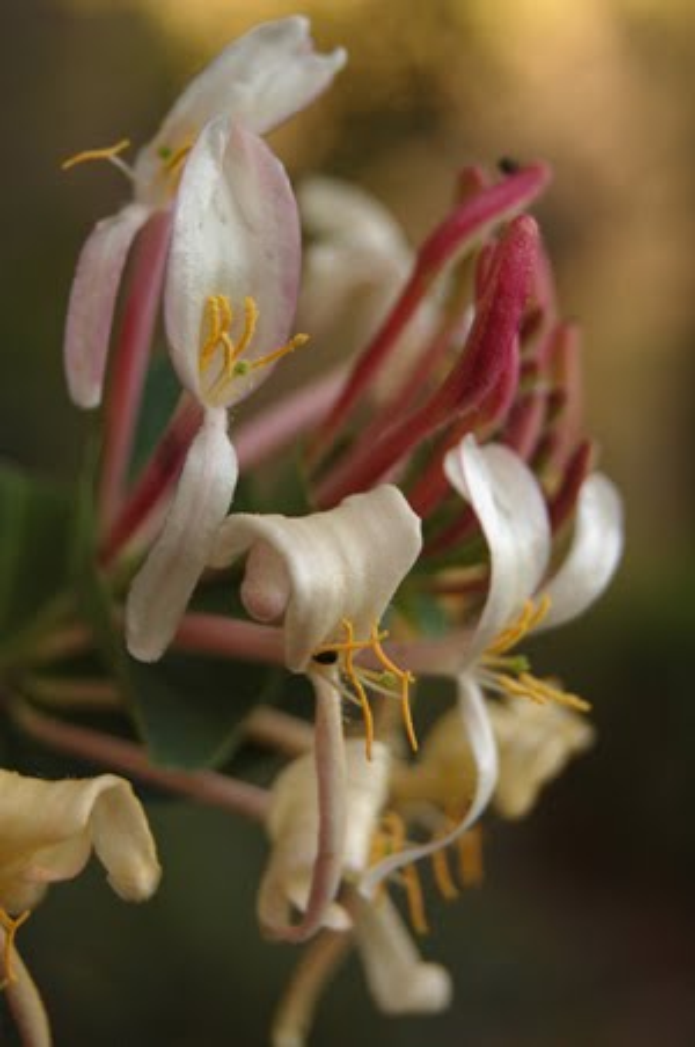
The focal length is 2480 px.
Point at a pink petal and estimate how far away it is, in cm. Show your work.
Location: (232, 251)
Edge pixels: (218, 404), (239, 126)
Span in pixels = √((239 - 218)² + (404 - 126)²) = 279 px
Actual span ≈ 1.7 cm
Depth = focal length · actual span / span in pixels = 2480 · 1.7 / 279 = 15.1 cm
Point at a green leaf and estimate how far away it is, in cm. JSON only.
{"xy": [195, 707], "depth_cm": 17.1}
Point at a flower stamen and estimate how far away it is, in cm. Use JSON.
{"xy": [406, 874], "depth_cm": 17.0}
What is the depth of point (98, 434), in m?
0.179
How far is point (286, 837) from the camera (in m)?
0.165
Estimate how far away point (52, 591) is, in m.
0.184
